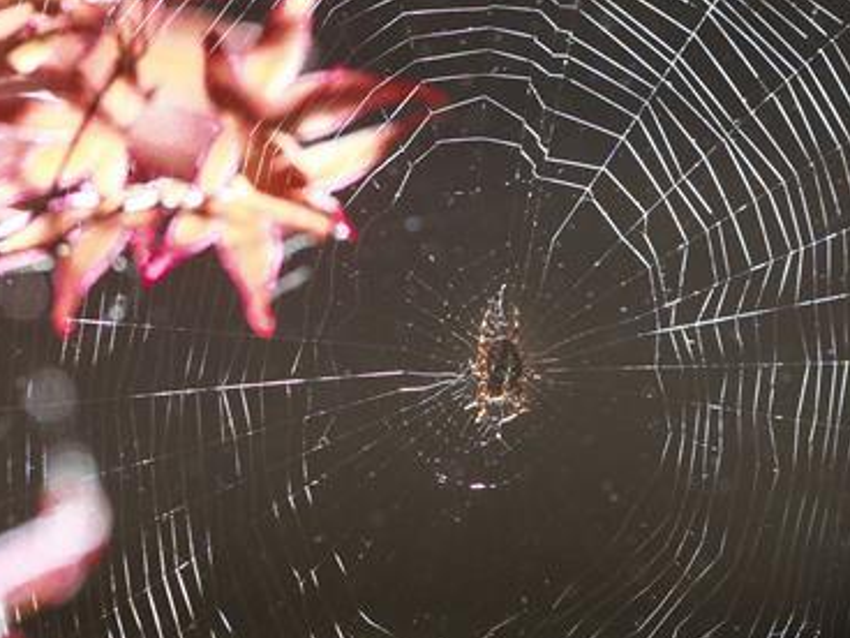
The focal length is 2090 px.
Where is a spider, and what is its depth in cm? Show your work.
Position in the image: (500, 368)
Opposite edges: (497, 292), (500, 431)
Apparent size = √((500 − 497)² + (431 − 292)²) = 139 px
Actual size ≈ 1.9 cm
Depth = focal length × actual size / apparent size = 2090 × 1.9 / 139 = 28.6 cm
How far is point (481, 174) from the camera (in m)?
0.291
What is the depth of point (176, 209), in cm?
29.3
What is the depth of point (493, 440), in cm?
29.2
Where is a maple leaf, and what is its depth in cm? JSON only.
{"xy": [280, 151], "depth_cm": 29.2}
